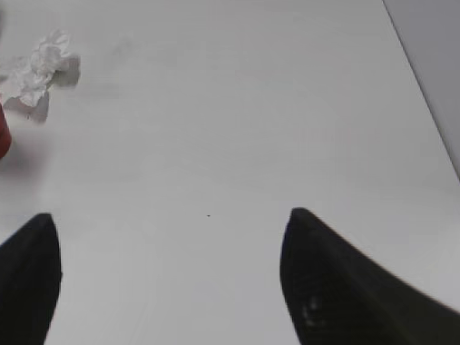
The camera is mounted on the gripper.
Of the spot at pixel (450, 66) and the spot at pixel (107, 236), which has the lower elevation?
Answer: The spot at pixel (107, 236).
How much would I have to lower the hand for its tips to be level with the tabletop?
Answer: 19.7 cm.
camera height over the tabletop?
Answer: 30.6 cm.
